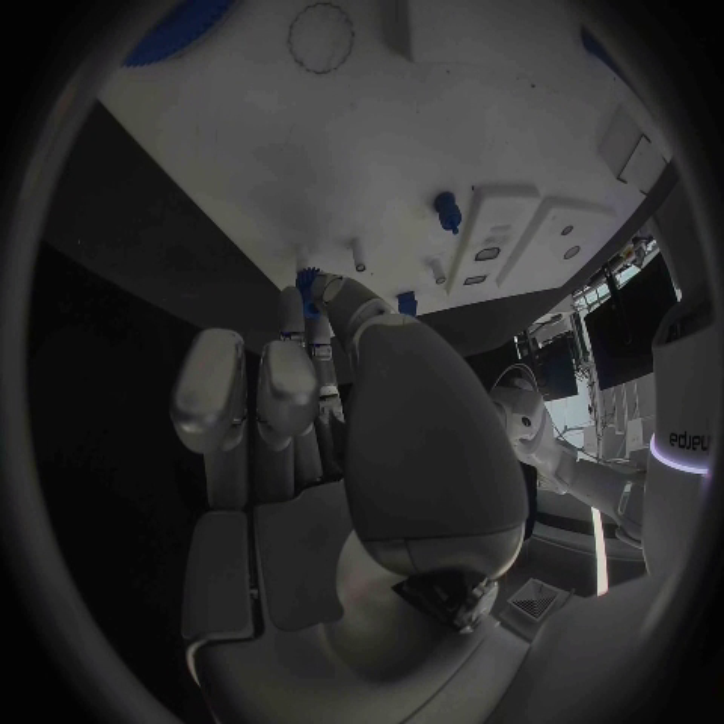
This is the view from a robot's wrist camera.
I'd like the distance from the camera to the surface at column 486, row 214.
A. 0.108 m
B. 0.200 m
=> A
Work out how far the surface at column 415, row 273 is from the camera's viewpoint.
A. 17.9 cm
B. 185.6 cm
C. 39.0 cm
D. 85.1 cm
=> A
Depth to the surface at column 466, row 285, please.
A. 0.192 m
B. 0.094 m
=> A
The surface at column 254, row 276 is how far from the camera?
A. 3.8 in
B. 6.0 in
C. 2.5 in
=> B
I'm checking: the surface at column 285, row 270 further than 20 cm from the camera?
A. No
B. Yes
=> A
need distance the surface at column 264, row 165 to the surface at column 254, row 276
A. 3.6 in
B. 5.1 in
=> A
